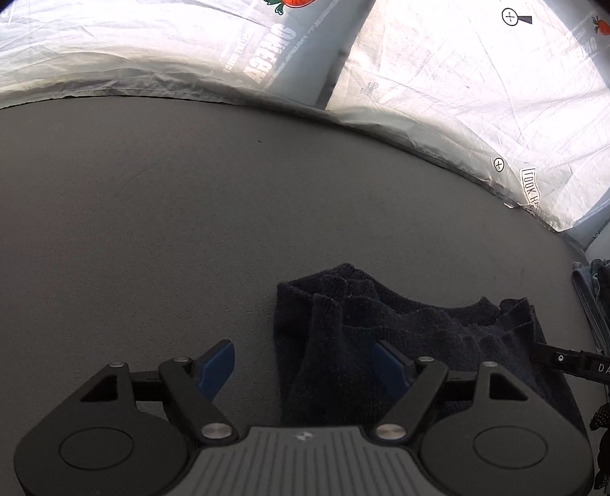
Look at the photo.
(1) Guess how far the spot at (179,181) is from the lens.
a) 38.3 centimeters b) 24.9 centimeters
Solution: b) 24.9 centimeters
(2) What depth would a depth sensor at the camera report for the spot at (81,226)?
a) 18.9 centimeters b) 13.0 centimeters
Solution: a) 18.9 centimeters
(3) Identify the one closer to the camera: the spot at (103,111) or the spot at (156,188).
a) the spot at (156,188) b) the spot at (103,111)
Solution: a) the spot at (156,188)
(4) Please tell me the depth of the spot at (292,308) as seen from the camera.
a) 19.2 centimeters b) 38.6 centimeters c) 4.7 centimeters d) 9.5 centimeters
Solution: a) 19.2 centimeters
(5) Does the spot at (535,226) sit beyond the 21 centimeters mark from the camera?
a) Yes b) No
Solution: a) Yes
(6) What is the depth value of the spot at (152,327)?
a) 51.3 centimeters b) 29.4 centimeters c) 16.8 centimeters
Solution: c) 16.8 centimeters
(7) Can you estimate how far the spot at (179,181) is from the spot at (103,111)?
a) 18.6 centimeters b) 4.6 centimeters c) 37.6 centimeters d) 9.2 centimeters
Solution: a) 18.6 centimeters
